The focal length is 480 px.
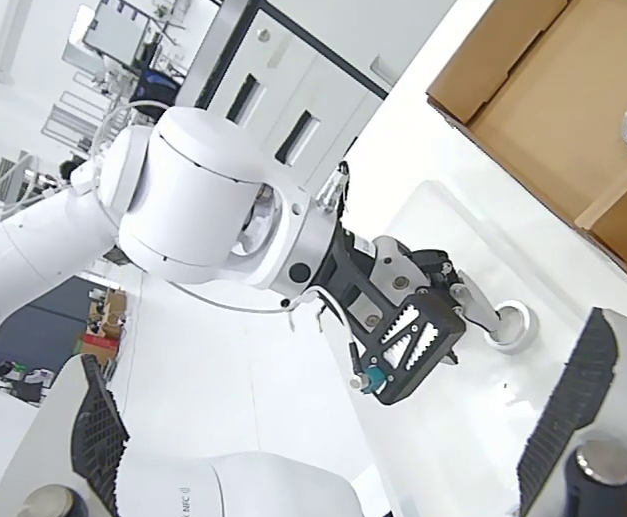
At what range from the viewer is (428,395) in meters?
0.495

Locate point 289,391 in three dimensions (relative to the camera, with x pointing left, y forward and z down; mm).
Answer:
(146, 2169, 617)

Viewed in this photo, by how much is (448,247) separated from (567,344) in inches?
7.93

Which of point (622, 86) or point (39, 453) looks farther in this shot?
point (622, 86)

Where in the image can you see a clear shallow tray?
(424, 193)

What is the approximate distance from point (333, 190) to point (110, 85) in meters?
4.876

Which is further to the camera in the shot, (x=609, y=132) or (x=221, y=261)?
(x=609, y=132)

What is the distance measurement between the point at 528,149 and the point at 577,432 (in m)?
0.488

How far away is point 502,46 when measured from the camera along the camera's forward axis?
22.40 inches

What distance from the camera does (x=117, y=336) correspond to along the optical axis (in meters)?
4.282

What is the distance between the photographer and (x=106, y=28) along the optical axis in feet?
14.546

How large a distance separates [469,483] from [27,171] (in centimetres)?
640.1

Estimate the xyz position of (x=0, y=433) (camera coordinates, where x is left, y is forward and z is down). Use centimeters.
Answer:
(27.2, 40.6, 15.0)

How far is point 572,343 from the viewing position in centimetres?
37.6

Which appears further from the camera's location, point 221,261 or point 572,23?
point 572,23

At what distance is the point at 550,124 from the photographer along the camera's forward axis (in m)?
0.500

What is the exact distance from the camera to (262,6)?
2.988 feet

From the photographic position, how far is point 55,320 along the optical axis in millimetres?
4014
